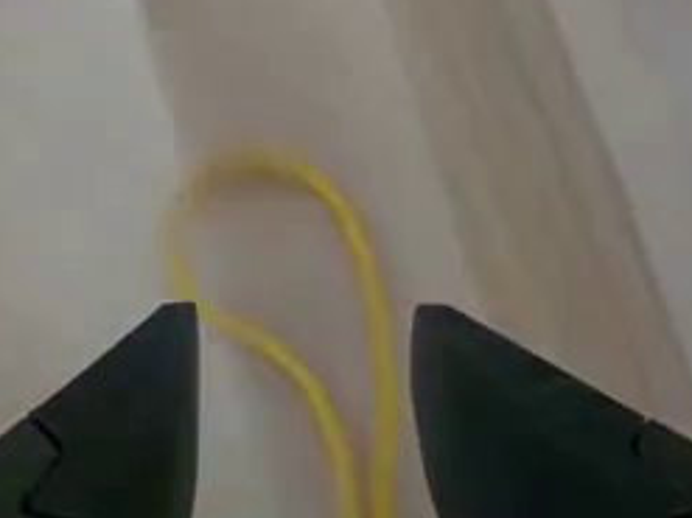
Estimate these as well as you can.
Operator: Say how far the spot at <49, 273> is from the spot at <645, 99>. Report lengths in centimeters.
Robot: around 11.5cm
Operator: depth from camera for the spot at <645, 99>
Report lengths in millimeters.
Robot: around 179mm
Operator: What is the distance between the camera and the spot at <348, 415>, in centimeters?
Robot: around 14.9cm
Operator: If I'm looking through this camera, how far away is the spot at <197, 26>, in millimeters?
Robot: around 153mm
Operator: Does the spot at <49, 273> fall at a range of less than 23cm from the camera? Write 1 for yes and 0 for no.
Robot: 1
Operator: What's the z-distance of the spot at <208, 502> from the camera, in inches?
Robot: around 5.5in
